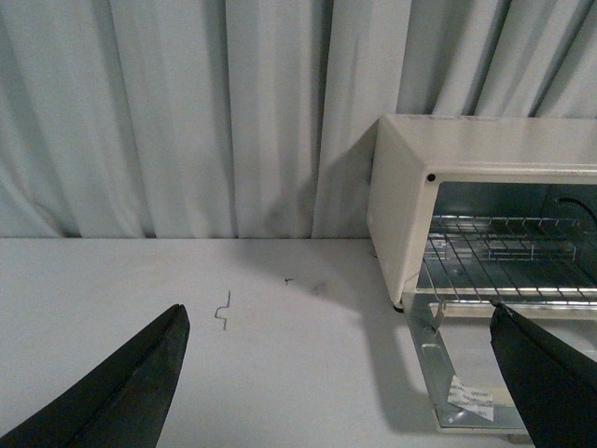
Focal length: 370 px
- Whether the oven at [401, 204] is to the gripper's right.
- yes
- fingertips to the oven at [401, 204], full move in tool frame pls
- right: 10.6 centimetres, then down: 11.3 centimetres, then forward: 29.3 centimetres
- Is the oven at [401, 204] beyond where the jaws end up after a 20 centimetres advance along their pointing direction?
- yes
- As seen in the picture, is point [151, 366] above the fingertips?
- no
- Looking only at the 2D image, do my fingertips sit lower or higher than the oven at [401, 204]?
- lower
